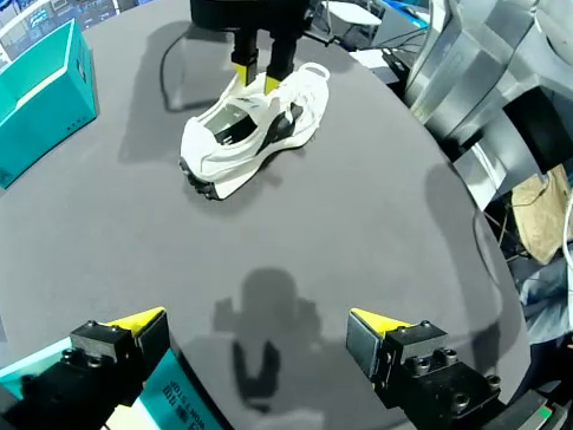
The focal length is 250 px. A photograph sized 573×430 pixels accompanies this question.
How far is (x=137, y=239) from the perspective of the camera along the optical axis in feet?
1.02

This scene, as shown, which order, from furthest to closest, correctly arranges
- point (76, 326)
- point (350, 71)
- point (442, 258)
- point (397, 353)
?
point (350, 71) > point (442, 258) > point (76, 326) > point (397, 353)

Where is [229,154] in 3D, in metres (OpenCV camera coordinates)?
(-0.069, -0.076, 0.298)

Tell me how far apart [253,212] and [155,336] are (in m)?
0.27

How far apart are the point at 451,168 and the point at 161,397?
0.61 meters

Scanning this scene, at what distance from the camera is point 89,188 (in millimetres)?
321

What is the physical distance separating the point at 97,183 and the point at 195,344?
0.30m

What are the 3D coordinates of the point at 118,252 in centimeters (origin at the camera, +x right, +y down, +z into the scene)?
(-24.0, 5.2, 29.9)

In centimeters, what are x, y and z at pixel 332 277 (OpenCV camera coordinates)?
(6.4, 8.5, 33.4)

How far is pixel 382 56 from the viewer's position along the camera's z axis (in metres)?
0.92

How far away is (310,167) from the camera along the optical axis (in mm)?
389

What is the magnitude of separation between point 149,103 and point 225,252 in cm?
32.9

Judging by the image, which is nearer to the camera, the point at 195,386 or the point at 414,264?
the point at 195,386

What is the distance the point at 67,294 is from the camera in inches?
10.18

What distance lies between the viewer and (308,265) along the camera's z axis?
0.34 m

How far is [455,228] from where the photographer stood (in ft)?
1.29

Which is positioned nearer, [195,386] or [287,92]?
[195,386]

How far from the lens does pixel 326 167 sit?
393mm

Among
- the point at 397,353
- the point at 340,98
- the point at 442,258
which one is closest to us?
the point at 397,353

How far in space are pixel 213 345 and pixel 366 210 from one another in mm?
295

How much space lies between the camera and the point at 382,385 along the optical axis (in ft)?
0.23

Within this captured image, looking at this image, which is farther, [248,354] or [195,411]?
[248,354]

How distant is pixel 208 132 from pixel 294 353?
300 mm
